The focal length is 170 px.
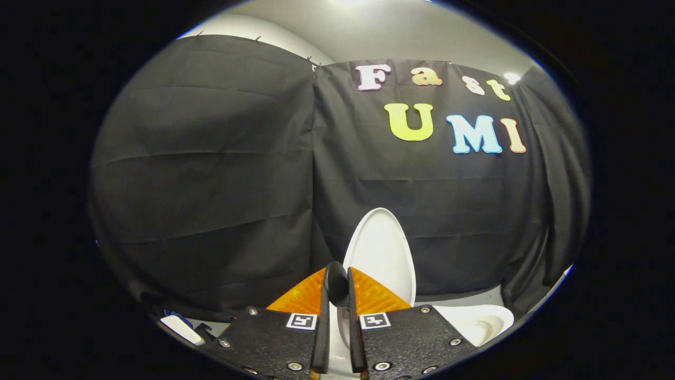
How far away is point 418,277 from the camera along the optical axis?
0.91 meters

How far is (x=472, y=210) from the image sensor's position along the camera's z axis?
0.81 meters

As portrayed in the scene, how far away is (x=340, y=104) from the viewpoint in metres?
1.06

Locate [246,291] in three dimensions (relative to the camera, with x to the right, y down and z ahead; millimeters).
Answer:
(-456, 507, 605)

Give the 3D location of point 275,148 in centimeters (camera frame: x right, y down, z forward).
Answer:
(-35.3, -29.2, 82.9)

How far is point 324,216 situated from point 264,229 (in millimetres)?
412

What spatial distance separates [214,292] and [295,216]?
0.64 meters

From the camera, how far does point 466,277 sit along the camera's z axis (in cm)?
79.4

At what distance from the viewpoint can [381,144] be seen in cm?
100.7

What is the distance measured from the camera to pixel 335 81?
3.483ft

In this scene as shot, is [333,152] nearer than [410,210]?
No

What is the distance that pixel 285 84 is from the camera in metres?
0.85

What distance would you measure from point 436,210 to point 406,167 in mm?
339

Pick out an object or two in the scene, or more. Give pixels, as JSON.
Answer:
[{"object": "white toilet lid", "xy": [382, 253]}]

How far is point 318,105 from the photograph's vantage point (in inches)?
42.35

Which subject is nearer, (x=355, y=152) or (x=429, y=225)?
(x=429, y=225)

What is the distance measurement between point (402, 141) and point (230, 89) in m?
1.04
